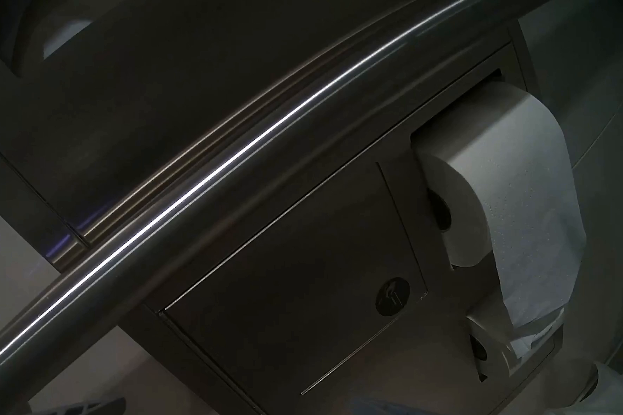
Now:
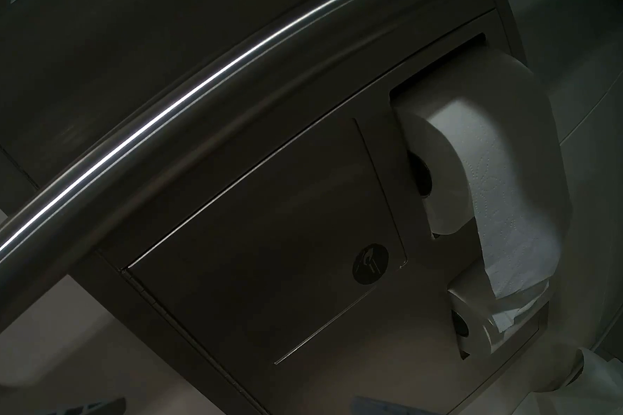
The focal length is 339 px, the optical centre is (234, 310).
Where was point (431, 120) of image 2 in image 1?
[451, 162]
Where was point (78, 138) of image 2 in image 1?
[119, 191]
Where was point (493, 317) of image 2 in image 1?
[511, 344]
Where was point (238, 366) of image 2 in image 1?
[266, 397]
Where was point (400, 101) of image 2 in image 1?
[421, 143]
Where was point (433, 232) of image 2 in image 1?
[452, 264]
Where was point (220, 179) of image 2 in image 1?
[251, 224]
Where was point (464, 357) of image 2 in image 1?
[482, 379]
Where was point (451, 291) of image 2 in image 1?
[469, 317]
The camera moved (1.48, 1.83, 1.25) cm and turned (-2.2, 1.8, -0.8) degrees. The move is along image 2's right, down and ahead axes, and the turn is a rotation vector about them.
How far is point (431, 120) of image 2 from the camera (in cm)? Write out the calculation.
Same point in image 1: (451, 162)
Lens distortion: too large to triangulate
Depth by eye: about 21.3 cm
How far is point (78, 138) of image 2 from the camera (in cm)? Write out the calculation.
Same point in image 1: (119, 191)
Lens distortion: too large to triangulate
Depth by eye: about 18.4 cm
